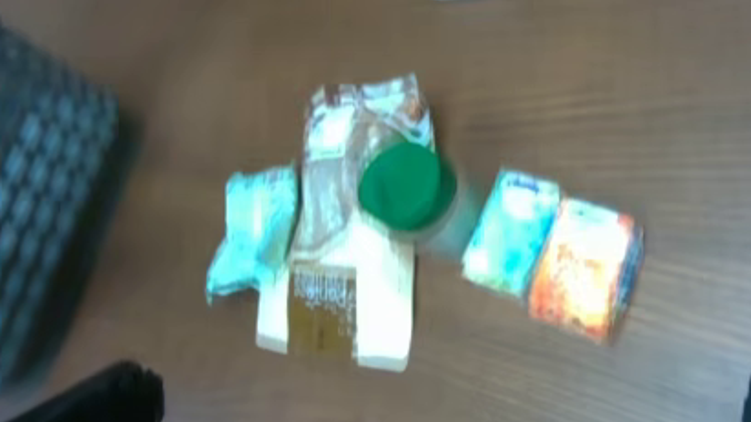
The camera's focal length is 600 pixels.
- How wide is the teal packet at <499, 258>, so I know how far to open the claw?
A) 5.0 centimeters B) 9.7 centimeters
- A) 5.0 centimeters
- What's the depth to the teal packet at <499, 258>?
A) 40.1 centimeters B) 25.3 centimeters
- A) 40.1 centimeters
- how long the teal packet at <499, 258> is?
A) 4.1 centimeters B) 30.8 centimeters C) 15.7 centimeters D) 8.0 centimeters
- D) 8.0 centimeters
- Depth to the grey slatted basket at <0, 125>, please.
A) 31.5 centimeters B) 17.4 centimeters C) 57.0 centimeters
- C) 57.0 centimeters
